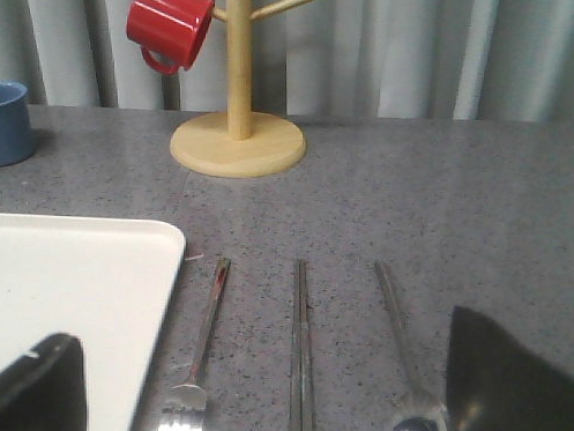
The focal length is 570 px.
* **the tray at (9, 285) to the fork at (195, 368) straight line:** 16.6 centimeters
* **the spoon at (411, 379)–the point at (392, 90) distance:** 42.6 centimeters
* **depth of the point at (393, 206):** 53.3 centimeters
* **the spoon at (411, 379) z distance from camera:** 35.3 centimeters
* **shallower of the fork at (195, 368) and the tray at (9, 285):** the fork
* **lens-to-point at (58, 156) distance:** 59.3 centimeters
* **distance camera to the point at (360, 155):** 61.8 centimeters
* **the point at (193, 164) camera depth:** 57.6 centimeters
